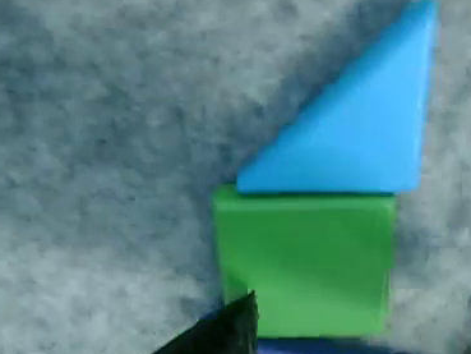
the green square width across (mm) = 35
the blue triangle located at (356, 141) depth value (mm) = 104
